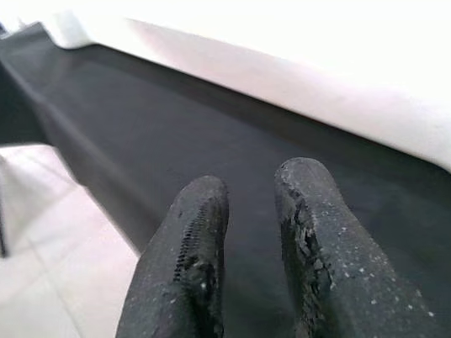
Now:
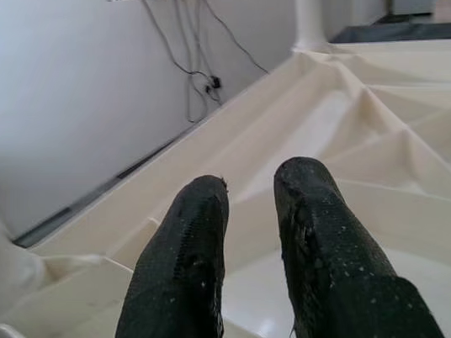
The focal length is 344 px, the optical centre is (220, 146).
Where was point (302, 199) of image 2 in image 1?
on the gripper
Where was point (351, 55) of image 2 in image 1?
out of view
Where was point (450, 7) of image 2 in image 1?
out of view
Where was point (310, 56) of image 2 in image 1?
out of view
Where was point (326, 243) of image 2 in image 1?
on the gripper
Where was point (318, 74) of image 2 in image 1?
out of view
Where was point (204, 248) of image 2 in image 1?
on the gripper
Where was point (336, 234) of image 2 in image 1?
on the gripper
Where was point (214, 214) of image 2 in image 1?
on the gripper
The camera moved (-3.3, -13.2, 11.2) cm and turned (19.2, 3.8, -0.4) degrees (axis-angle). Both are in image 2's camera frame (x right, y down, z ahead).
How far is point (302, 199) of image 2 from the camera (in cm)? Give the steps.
Match in image 1: it moves with the camera, so can't triangulate
Estimated depth ≈ 7.3 cm
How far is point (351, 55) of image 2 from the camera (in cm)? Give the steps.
Match in image 1: out of view, so can't triangulate
Estimated depth ≈ 45.0 cm
